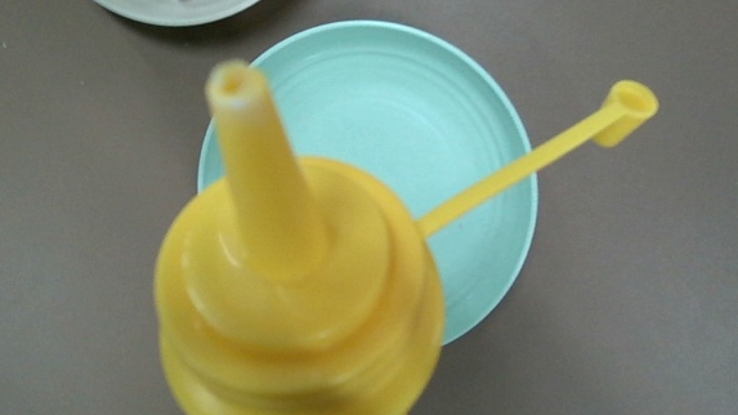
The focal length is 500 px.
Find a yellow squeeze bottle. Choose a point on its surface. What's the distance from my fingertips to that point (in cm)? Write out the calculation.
Where the fingertips would meet: at (336, 401), depth ≈ 16.4 cm
Yellow squeeze bottle: at (298, 291), depth ≈ 7.3 cm
Ahead = object depth − fingertip depth = 7.3 − 16.4 = -9.1 cm
Right of the fingertips ≈ 0.0 cm
Down from the fingertips ≈ -4.9 cm
Distance = √(ahead² + right² + down²) = √((-9.1)² + 0.0² + (-4.9)²) = 10.3 cm
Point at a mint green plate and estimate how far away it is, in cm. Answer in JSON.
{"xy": [384, 98], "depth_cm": 29.5}
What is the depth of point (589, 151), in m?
0.289
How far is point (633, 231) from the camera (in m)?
0.294
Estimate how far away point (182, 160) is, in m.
0.329
